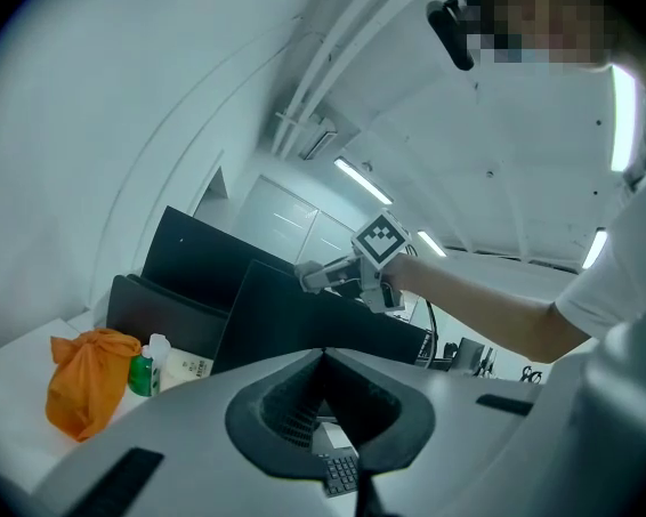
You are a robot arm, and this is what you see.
1. What's the camera depth reading for the monitor near x=289, y=318?
around 0.33 m
2. What is the range offset of the surface at x=430, y=136 behind the surface at x=408, y=265?
around 1.71 m
3. What distance is the surface at x=460, y=263 from the camera at?
around 4.12 m
4. Which is closer to where the photo was taken from, the surface at x=370, y=156 or the surface at x=241, y=160?
the surface at x=241, y=160
